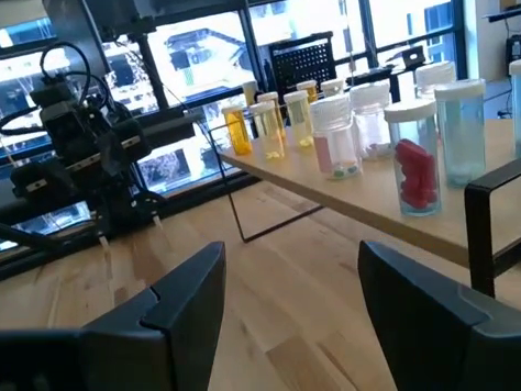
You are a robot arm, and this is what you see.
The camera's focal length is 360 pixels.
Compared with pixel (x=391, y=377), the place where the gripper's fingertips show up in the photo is higher.
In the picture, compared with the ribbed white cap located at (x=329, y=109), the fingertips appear lower.
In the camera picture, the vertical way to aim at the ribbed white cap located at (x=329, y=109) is up.
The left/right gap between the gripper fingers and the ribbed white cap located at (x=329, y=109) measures 3.8 centimetres right.
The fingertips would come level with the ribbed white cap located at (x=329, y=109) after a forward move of 18.2 centimetres.
